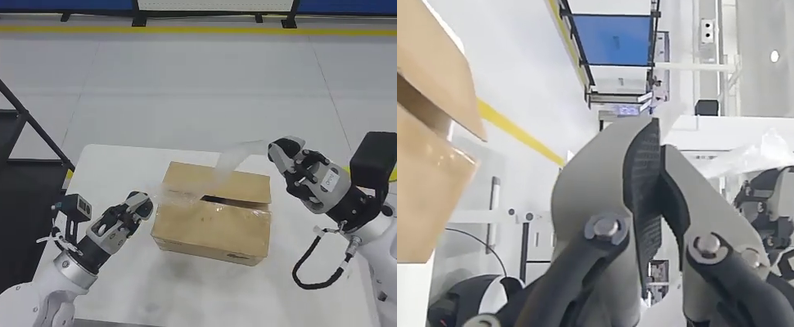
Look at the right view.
Does the spot at pixel <516, 105> lie beyond 1.6m of the camera? (yes/no)
Answer: yes
As seen in the photo, which lies farther from the camera: the spot at pixel <728, 143> or the spot at pixel <399, 239>? Reply in plain English.
Answer: Measured from the camera, the farther of the spot at pixel <728, 143> and the spot at pixel <399, 239> is the spot at pixel <728, 143>.
I want the depth gap: how far behind the spot at pixel <408, 69> is the spot at pixel <706, 82>? I need it in m. Reply in plain English.
Answer: The depth gap between the spot at pixel <408, 69> and the farther spot at pixel <706, 82> is 8.32m.
What's the z-distance of the spot at pixel <681, 7> from the camera? I need it in m. Reply in plain English.
Answer: The spot at pixel <681, 7> is at a depth of 8.27m.
i need the depth for the spot at pixel <587, 11>
I need it in m. Reply in plain English.
Answer: From the lens, the spot at pixel <587, 11> is about 4.21m away.
How much is the distance from the spot at pixel <681, 7> to the spot at pixel <587, 11>? I need it in m. Reply in plain English.
Answer: Between the spot at pixel <681, 7> and the spot at pixel <587, 11>, the distance is 4.94m.
